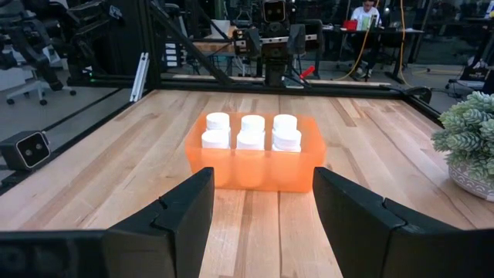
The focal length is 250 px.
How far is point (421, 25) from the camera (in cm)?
381.3
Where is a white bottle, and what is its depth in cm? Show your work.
Location: (217, 119)
Endpoints: (206, 129), (230, 129)
Size in pixels = 230 - 206 = 24 px
Real size ≈ 3.3 cm
Depth = focal length · real size / size in pixels = 250 · 3.3 / 24 = 34.4 cm
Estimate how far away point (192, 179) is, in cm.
9.2
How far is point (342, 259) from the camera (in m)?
0.08
